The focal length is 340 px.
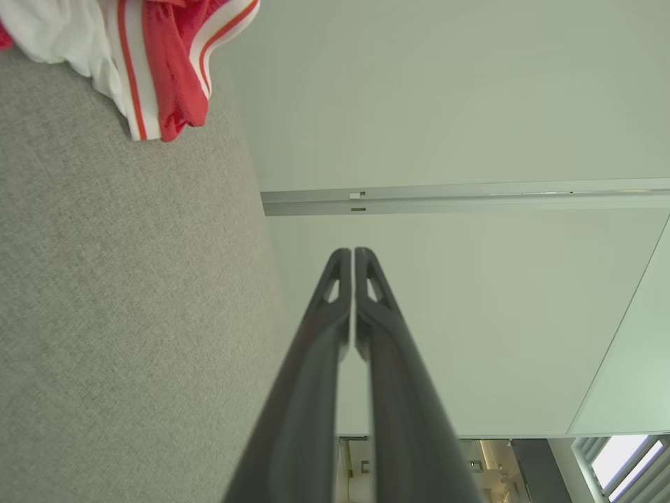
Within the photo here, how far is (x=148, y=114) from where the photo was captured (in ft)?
0.61

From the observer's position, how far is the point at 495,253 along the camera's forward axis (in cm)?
71.6

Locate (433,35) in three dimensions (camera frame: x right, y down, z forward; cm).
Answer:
(16.1, -35.4, 53.8)

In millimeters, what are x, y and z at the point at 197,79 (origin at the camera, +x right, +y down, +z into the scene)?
(-76, -95, 186)

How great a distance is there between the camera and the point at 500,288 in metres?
0.76

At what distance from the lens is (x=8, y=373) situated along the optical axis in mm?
131

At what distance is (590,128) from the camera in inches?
22.43

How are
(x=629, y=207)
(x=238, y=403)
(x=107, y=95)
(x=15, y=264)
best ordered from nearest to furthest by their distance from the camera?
(x=15, y=264), (x=107, y=95), (x=238, y=403), (x=629, y=207)

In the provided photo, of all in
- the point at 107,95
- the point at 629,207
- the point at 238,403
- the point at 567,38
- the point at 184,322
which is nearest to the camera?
the point at 107,95

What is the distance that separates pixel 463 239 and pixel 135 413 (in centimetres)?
65.6

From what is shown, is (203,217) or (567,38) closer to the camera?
(203,217)

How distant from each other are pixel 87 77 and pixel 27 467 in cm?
17.9

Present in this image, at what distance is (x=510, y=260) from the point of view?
2.369 feet

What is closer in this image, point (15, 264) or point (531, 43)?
point (15, 264)

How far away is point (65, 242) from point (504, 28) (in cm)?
61.8

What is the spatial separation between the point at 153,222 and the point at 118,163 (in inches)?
1.65

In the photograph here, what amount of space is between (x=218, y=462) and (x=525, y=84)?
66.4cm

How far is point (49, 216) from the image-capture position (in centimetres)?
14.6

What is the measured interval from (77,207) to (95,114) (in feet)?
0.16

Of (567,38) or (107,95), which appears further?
(567,38)

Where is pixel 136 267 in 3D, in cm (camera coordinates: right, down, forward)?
(-11.7, 0.9, 20.0)

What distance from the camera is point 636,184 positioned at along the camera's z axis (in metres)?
0.61

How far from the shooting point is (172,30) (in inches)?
6.18
